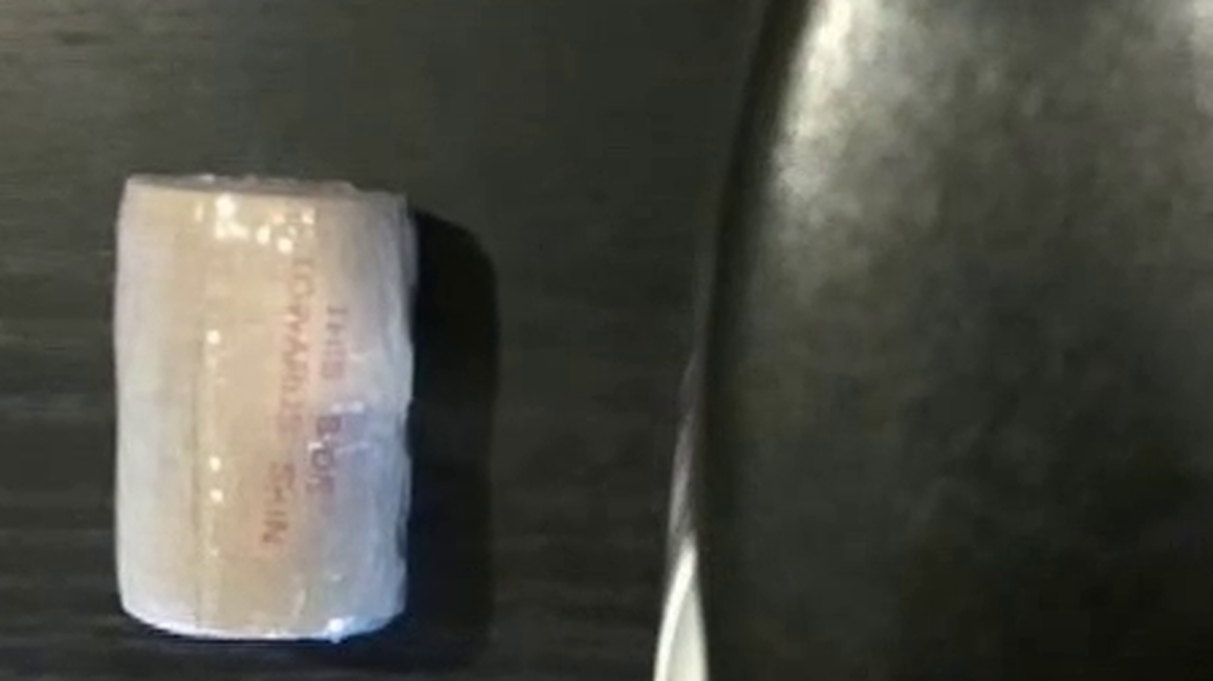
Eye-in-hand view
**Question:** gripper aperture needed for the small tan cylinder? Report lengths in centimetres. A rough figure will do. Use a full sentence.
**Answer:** The estimated width of the small tan cylinder is 5cm.

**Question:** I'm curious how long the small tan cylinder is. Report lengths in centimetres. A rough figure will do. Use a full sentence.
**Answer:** The object referred to as the small tan cylinder is roughly 8cm long.

